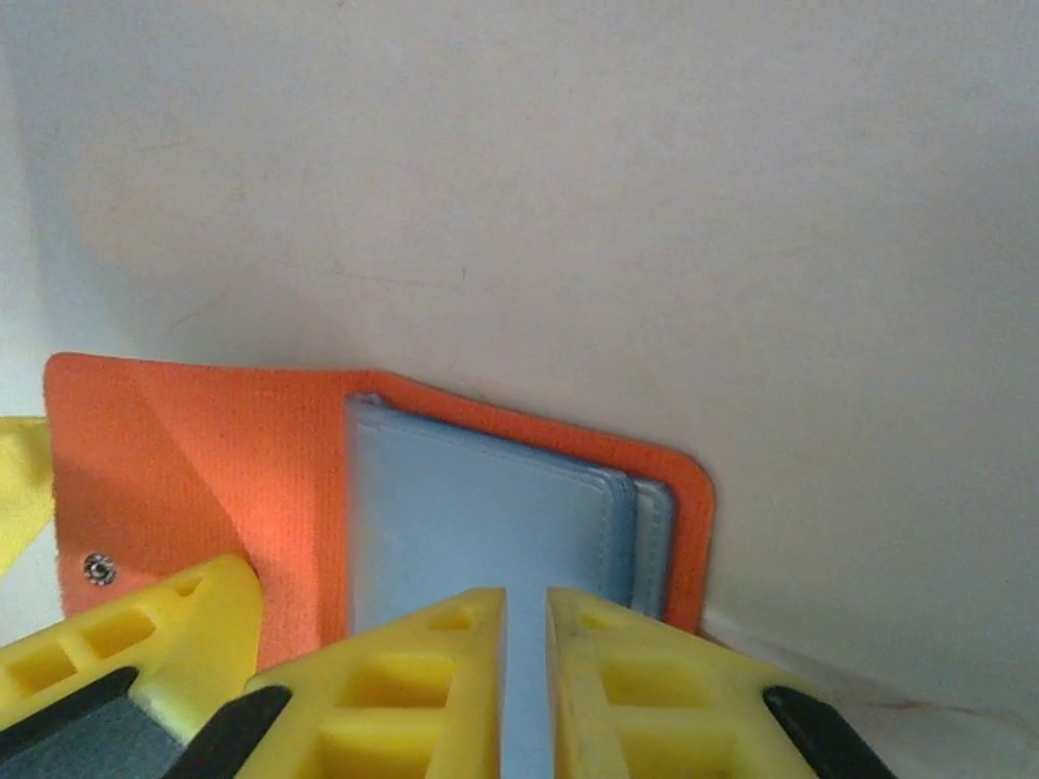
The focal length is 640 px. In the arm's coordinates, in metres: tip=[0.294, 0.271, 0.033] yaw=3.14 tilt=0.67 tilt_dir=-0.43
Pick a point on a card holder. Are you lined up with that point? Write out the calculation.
Card holder: pixel (211, 471)
Where the gripper would land if lowered vertically: (576, 579)
Gap right in the image ≈ -0.083 m
Gap up in the image ≈ 0.006 m
Image right, in the arm's axes = (cos(yaw), sin(yaw)) = (cos(3.14), sin(3.14)) = (-1.000, 0.002)
Image up, in the arm's axes = (-sin(yaw), cos(yaw)) = (-0.002, -1.000)
Move = gap right * image right + gap up * image up = -0.083 * (-1.000, 0.002) + 0.006 * (-0.002, -1.000) = (0.083, -0.006) m
Target = tip + move = (0.294, 0.271) + (0.083, -0.006) = (0.377, 0.265) m
Distance to move = sqrt(0.083^2 + (-0.006)^2) = 0.083 m
Lined up (within 0.02 m)? 0.083 >= 0.02, so no
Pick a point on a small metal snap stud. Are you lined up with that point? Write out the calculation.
Small metal snap stud: pixel (101, 568)
Where the gripper would land if lowered vertically: (576, 579)
Gap right in the image ≈ -0.117 m
Gap up in the image ≈ -0.023 m
Image right, in the arm's axes = (cos(yaw), sin(yaw)) = (cos(3.14), sin(3.14)) = (-1.000, 0.002)
Image up, in the arm's axes = (-sin(yaw), cos(yaw)) = (-0.002, -1.000)
Move = gap right * image right + gap up * image up = -0.117 * (-1.000, 0.002) + (-0.023) * (-0.002, -1.000) = (0.117, 0.023) m
Target = tip + move = (0.294, 0.271) + (0.117, 0.023) = (0.411, 0.294) m
Distance to move = sqrt(0.117^2 + 0.023^2) = 0.119 m
Lined up (within 0.02 m)? 0.119 >= 0.02, so no
